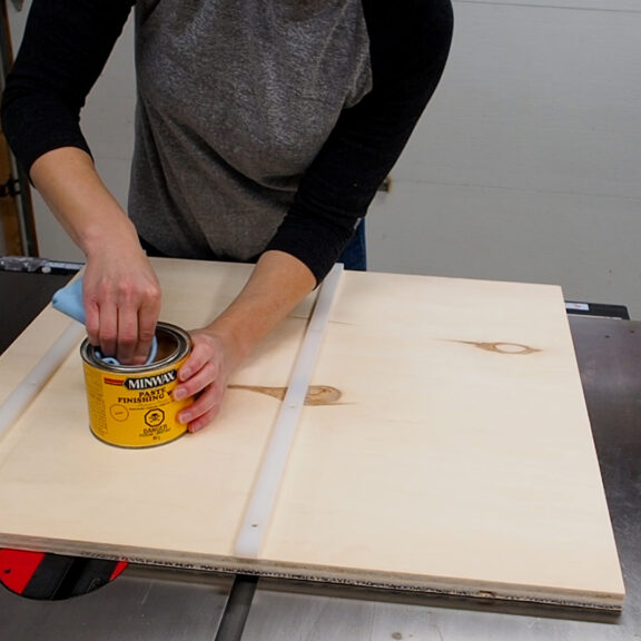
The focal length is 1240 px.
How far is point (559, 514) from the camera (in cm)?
110.1
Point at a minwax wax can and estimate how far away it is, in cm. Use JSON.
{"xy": [137, 394], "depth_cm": 113.3}
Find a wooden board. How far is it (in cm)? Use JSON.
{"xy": [361, 465], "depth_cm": 115.4}
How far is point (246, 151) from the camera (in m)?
1.408
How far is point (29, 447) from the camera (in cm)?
117.2
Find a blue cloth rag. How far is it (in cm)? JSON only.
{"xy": [78, 313], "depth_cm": 119.6}
